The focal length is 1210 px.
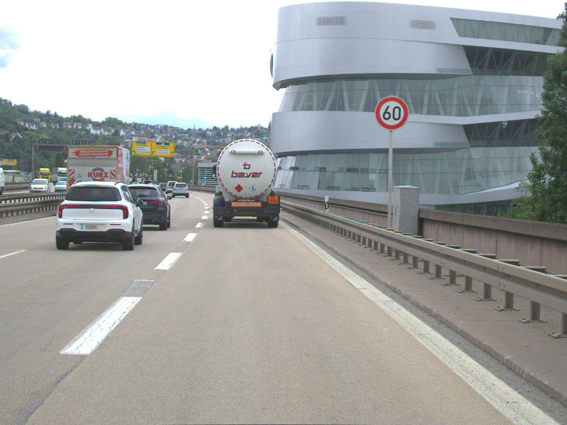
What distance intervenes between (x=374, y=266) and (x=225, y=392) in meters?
14.9

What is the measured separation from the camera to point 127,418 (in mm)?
8209

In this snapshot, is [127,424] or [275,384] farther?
[275,384]

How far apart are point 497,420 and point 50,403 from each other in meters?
3.14

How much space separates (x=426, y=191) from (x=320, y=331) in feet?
49.6

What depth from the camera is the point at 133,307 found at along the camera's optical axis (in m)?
15.7

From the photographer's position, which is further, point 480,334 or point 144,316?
point 144,316

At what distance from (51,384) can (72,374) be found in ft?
1.66

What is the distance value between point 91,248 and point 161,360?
64.5 feet

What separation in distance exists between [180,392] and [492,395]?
239 cm

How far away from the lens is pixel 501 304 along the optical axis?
52.2 feet

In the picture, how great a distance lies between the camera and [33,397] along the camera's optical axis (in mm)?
8938

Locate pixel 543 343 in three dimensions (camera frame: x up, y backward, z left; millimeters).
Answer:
(-1272, -11889, -2529)

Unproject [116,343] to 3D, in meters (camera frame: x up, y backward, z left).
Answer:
(-1.30, -12.12, 1.67)

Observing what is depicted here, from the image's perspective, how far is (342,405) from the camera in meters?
8.76

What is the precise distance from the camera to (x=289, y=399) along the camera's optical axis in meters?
8.99

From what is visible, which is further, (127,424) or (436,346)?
(436,346)

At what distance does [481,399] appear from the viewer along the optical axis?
9.18 meters

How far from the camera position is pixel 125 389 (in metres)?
9.41

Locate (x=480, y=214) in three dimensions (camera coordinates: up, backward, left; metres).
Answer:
(-0.03, -22.99, -3.72)

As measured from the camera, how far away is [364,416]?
27.5ft

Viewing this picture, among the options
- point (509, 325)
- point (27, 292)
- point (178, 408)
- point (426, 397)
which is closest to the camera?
point (178, 408)

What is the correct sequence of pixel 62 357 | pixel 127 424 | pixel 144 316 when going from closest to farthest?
pixel 127 424, pixel 62 357, pixel 144 316
